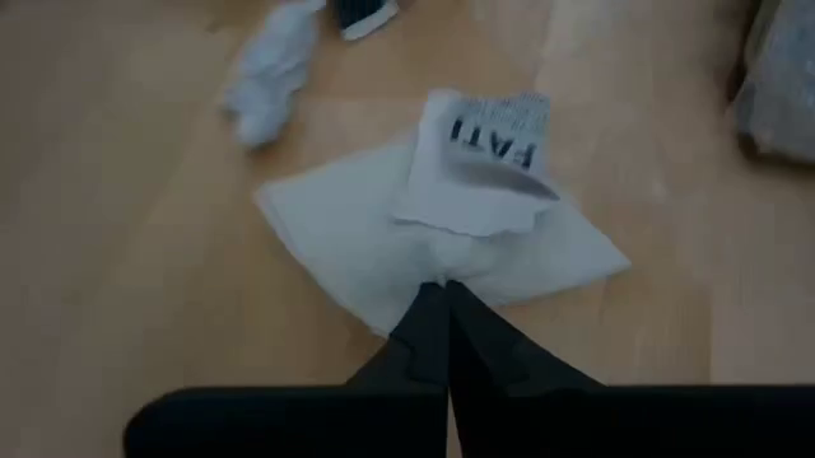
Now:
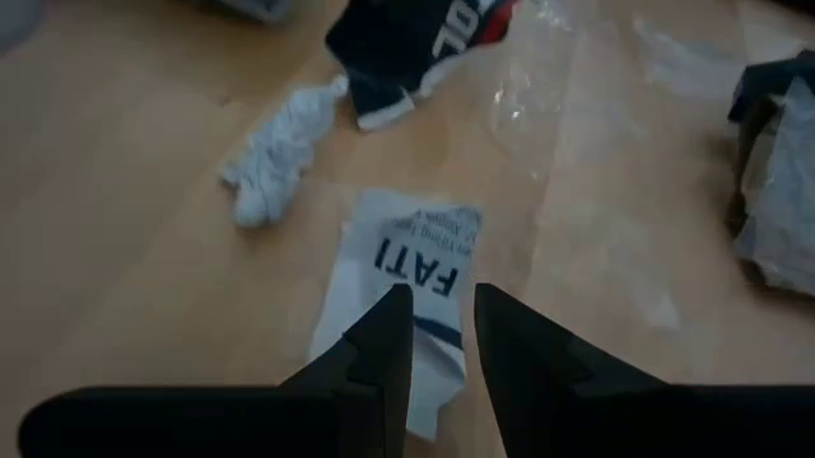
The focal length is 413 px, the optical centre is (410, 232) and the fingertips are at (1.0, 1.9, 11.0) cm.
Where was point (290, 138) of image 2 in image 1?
[277, 59]
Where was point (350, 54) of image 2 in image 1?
out of view
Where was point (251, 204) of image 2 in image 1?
[251, 127]
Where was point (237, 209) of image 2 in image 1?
[241, 133]
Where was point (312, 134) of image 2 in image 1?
[297, 52]
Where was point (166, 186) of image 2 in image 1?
[175, 120]
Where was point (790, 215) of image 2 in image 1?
[789, 80]
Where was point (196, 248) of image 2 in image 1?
[213, 172]
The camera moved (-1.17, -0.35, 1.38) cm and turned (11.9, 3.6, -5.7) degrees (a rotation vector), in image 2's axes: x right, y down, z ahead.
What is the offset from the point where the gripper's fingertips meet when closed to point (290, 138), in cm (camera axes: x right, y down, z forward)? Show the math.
In image 1: (277, 59)
Lens distortion: small
Corrected for the turn = (277, 59) rotated by (-11.9, -3.6, 5.7) degrees = (270, 138)
Parallax in x = 270 - 290 = -20 px
Pixels from centre = 270 - 410 = -140 px
Depth = (focal length * move right - pixels from centre * move ahead) / parallax = (413 * (-1.17) - (-140) * 1.38) / (-20) = (-483.21 - (-193.2)) / (-20) = -290.01 / (-20) = 14.5 cm
Right of the camera = (x - centre x) * depth / focal length = (290 - 410) * 14.5 / 413 = -4.2 cm
Down from the camera = (y - centre y) * depth / focal length = (138 - 232) * 14.5 / 413 = -3.3 cm
Offset = (right, down, depth) - fingertips = (-4.2, -3.3, 14.5) - (1.0, 1.9, 11.0) = (-5.2, -5.2, 3.5) cm
Between the fingers? no
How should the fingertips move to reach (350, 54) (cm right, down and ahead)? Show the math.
In image 1: out of view, so can't triangulate
Depth by eye: about 17.9 cm
Right of the camera = (x - centre x) * depth / focal length = (350 - 410) * 17.9 / 413 = -2.6 cm
Down from the camera = (y - centre y) * depth / focal length = (54 - 232) * 17.9 / 413 = -7.7 cm
Offset = (right, down, depth) - fingertips = (-2.6, -7.7, 17.9) - (1.0, 1.9, 11.0) = (-3.6, -9.6, 6.9) cm
Between the fingers? no
